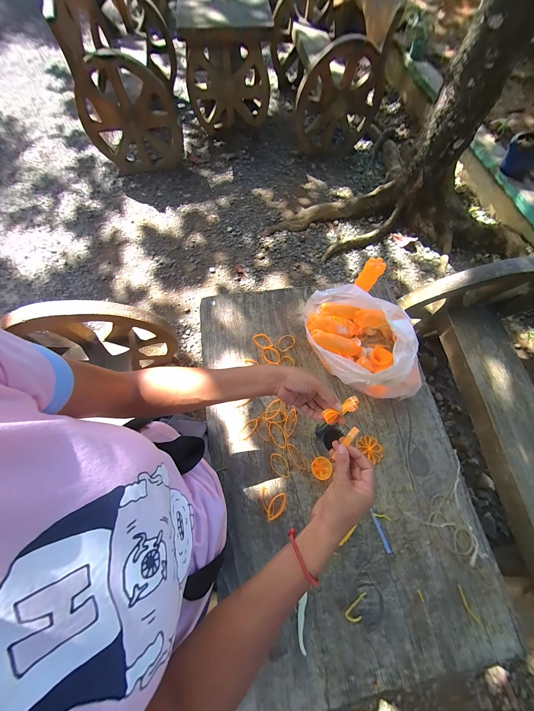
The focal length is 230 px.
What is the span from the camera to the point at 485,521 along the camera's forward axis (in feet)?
3.598

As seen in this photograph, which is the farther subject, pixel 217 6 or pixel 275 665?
pixel 217 6

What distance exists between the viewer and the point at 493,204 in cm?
165.9

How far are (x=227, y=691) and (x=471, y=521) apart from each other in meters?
0.604

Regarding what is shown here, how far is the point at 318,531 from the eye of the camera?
0.300 m

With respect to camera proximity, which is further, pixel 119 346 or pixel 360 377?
pixel 119 346

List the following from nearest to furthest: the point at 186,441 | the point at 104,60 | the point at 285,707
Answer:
the point at 186,441 < the point at 285,707 < the point at 104,60

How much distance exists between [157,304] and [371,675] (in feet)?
5.710

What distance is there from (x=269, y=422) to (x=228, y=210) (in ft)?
6.197

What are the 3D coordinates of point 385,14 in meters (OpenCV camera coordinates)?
(0.780, -2.243, 1.502)

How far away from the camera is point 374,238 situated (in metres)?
1.666

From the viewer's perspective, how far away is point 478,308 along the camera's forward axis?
3.316 ft

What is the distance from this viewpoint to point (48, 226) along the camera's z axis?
1.627m

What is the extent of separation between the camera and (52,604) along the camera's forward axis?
13.4 centimetres

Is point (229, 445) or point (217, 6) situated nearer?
point (229, 445)

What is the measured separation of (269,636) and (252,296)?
684 mm

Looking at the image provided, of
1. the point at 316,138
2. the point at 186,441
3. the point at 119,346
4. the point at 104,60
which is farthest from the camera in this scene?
the point at 316,138

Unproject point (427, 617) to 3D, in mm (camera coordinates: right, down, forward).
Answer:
(326, 535, 466)

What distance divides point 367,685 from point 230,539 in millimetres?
358

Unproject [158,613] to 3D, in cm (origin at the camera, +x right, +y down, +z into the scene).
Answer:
(-8.4, 20.0, 17.8)

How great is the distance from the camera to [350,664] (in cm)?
44.3

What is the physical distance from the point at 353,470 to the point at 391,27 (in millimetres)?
2610

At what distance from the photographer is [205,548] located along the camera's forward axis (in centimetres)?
29.9
